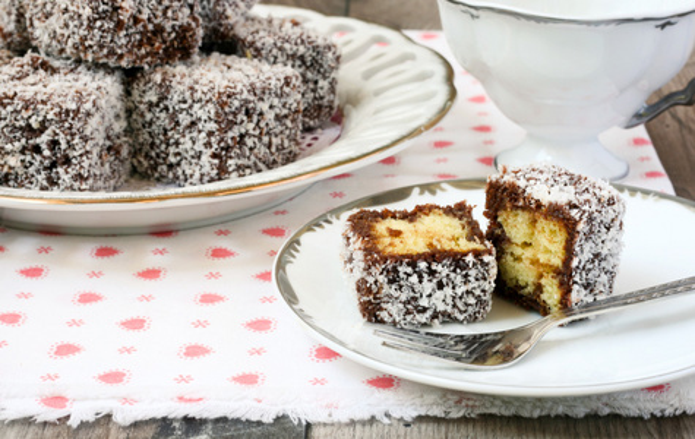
Of the pair the lamington cake at (x=214, y=119) and the fork tines, the one farther out is the lamington cake.
In reality, the lamington cake at (x=214, y=119) is 4.7 cm wide.
